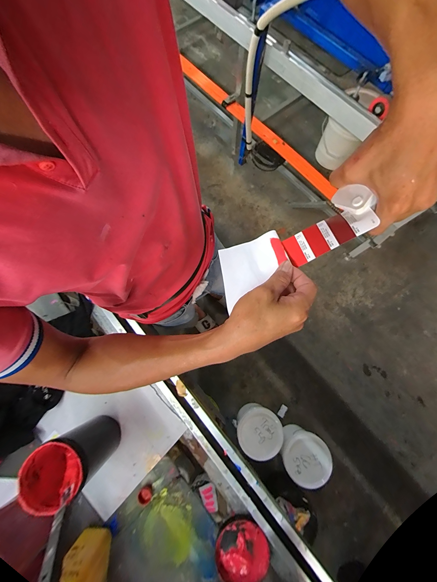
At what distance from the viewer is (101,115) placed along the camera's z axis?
0.639 feet

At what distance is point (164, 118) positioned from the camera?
254mm

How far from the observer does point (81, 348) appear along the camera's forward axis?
30.4 centimetres

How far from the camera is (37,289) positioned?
0.222 metres

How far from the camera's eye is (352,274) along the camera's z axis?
55.66 inches

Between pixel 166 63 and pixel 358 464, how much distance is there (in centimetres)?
160.2

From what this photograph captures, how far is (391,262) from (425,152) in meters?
1.574

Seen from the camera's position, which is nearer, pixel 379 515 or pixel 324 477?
pixel 324 477

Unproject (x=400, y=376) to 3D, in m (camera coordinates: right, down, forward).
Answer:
(1.003, 0.471, 1.247)

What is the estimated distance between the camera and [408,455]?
1.137 meters

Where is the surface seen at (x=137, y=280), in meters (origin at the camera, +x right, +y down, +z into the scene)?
(-0.136, -0.018, 0.378)

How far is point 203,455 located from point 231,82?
8.086 ft

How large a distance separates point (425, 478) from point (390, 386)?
412 mm

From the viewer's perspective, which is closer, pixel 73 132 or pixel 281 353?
pixel 73 132

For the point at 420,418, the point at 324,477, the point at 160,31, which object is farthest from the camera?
the point at 420,418

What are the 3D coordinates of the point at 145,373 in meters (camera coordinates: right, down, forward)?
(-0.095, 0.106, 0.291)

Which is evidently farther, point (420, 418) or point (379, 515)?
point (420, 418)

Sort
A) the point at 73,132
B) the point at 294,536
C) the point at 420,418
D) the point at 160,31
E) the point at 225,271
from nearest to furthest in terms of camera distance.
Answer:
the point at 73,132
the point at 160,31
the point at 225,271
the point at 294,536
the point at 420,418

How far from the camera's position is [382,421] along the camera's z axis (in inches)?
47.05

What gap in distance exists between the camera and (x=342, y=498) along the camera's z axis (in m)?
1.092

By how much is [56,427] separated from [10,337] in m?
0.401

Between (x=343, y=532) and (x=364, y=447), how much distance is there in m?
0.366

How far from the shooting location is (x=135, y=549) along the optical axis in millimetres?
445
